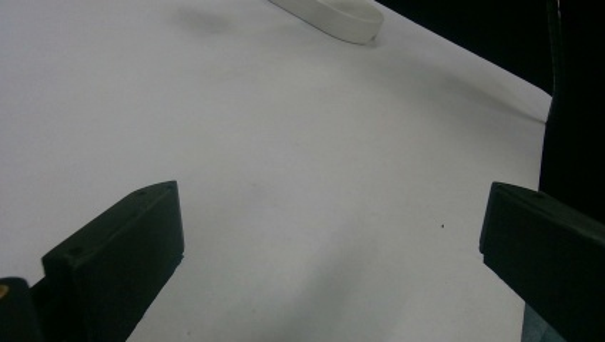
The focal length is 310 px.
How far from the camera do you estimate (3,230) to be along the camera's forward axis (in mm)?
131

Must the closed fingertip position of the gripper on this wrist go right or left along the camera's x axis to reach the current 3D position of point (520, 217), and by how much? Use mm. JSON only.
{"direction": "right", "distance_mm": 44}

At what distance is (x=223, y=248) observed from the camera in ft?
0.509

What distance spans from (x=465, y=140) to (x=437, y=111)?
0.045 metres

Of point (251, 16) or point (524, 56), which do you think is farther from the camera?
point (524, 56)

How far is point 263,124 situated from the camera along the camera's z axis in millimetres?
230

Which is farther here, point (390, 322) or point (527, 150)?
point (527, 150)

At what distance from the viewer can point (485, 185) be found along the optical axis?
0.265 metres

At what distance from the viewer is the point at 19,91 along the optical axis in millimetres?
183

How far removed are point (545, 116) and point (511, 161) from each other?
0.598 feet

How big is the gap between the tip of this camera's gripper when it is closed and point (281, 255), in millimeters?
65

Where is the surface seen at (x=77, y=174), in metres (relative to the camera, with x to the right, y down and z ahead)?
(-0.116, 0.002, 0.158)

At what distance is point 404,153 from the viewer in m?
0.261

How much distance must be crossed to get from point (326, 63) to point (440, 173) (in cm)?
16.5

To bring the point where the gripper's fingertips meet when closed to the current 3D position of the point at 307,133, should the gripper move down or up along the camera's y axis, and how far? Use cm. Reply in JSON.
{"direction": "up", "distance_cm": 3.7}

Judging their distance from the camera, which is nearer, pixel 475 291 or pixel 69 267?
pixel 69 267

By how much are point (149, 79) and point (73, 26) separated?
0.083 meters

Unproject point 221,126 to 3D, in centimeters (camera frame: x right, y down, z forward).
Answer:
(-5.6, -3.1, 21.6)

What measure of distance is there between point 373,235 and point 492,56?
0.530 m

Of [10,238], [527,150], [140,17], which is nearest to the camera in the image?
[10,238]

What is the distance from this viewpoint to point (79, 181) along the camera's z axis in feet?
0.512

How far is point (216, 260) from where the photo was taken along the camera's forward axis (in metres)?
0.150

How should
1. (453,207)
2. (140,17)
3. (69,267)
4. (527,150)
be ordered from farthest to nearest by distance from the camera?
1. (527,150)
2. (140,17)
3. (453,207)
4. (69,267)

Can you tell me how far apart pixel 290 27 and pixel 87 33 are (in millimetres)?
208

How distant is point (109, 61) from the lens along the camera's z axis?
226 mm

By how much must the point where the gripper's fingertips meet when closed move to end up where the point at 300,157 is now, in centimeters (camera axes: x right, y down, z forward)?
(-1.1, -1.7, 10.5)

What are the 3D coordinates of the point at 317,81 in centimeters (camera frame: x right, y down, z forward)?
(1.4, -8.6, 29.8)
